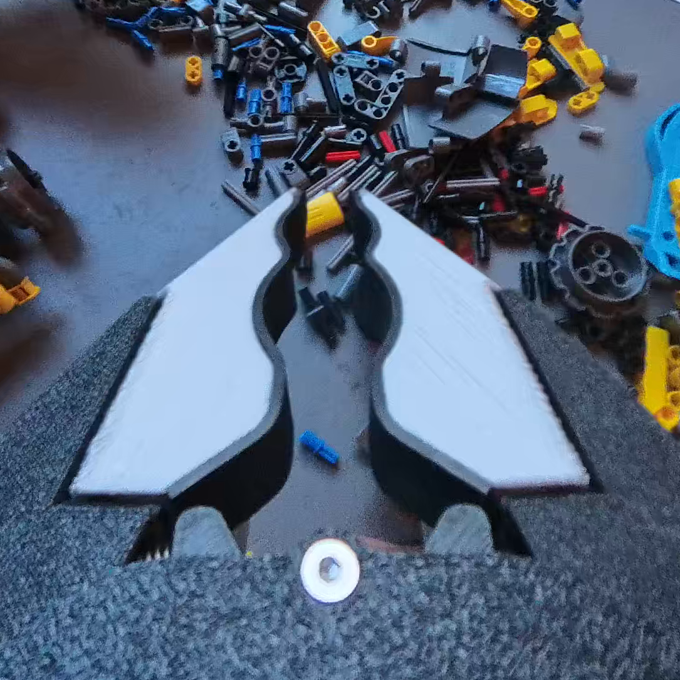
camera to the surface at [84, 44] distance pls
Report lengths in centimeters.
23.4 cm
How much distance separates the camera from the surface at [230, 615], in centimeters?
5.4 cm
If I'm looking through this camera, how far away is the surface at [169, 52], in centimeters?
23.4 cm
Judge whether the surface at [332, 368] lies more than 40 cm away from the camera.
no
